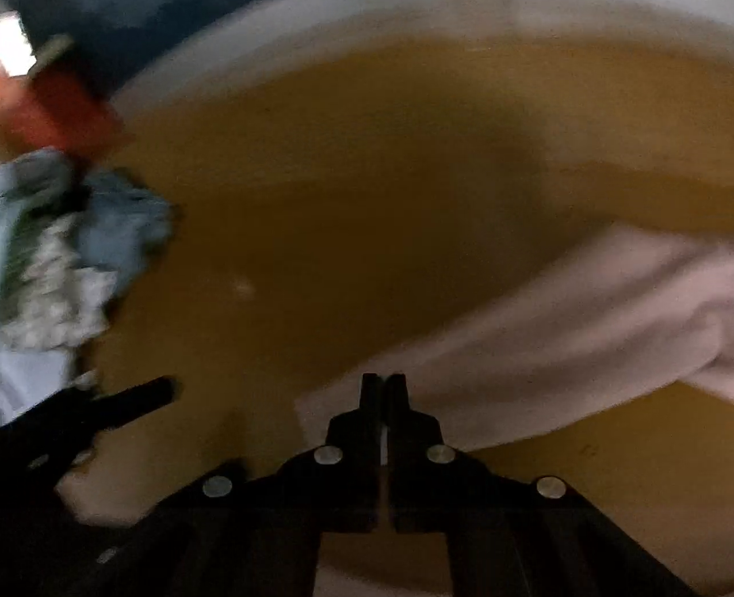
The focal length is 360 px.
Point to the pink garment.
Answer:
[635,311]

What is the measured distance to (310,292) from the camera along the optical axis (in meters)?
0.255

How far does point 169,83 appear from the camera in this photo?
432 millimetres

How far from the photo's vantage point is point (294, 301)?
0.256m

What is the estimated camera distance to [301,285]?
26.1 cm

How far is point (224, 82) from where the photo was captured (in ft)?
1.272

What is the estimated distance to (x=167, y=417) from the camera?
0.250 m
